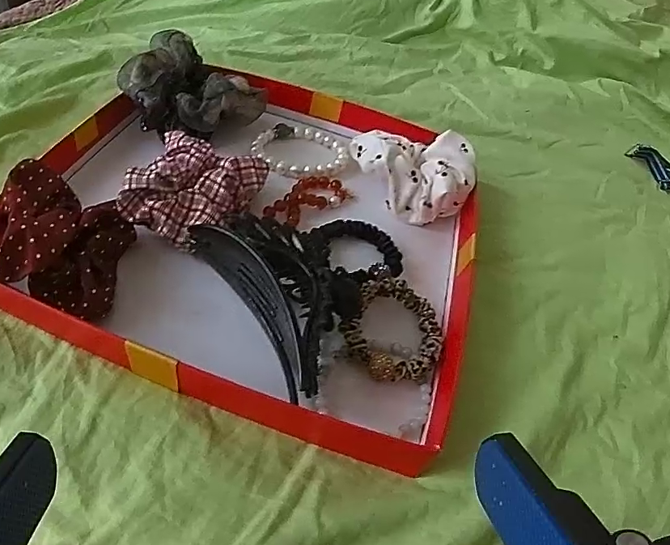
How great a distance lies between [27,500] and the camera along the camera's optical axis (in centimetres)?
7.9

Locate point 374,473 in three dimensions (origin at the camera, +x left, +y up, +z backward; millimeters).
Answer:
(-19, -88, -208)

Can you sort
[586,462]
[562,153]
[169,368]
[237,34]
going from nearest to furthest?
[169,368]
[586,462]
[562,153]
[237,34]

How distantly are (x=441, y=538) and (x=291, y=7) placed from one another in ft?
1.868

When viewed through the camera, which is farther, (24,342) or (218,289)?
(218,289)

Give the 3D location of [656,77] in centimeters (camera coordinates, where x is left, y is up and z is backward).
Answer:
(-45.3, 26.8, -54.4)

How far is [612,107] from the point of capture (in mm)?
546

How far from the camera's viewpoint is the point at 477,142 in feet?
1.446

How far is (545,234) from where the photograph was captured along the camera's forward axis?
1.195 ft

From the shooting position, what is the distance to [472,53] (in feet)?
1.956

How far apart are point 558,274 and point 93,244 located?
303 mm

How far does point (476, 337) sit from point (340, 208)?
12.1 centimetres

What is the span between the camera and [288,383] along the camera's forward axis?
0.219 metres

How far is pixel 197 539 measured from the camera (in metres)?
0.168

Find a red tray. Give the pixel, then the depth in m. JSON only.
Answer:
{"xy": [159, 357], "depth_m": 0.199}

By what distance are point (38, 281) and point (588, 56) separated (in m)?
0.666

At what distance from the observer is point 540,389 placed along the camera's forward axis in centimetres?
26.0

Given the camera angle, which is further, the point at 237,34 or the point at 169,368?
the point at 237,34
